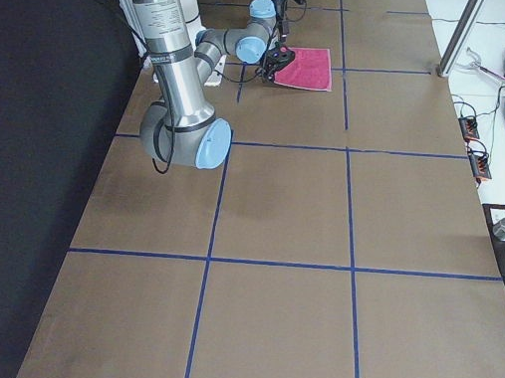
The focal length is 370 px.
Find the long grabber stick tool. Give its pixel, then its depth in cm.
(478, 63), 162.1 cm
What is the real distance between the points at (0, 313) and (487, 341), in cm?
121.1
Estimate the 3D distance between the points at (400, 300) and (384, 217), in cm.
23.8
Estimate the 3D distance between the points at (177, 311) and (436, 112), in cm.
107.3
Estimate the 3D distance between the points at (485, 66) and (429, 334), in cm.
121.7
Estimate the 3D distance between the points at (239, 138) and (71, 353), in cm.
75.0
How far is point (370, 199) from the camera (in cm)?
112.8
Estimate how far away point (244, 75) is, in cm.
144.5
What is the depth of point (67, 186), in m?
1.171
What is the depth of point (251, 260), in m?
1.019
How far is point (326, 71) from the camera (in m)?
1.451
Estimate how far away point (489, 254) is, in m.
1.030
